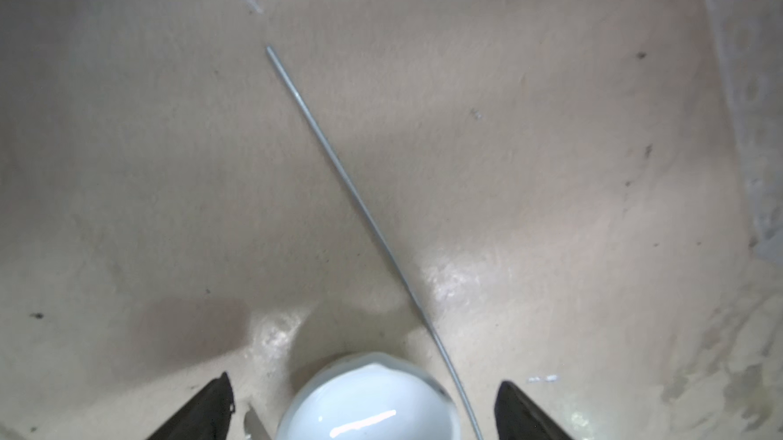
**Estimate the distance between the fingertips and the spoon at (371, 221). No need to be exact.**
Approximately 6 centimeters.

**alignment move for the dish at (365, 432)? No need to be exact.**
Move 0 centimeters right and 3 centimeters down.

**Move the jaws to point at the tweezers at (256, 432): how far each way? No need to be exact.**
Move 4 centimeters left and 4 centimeters down to align with the tweezers at (256, 432).

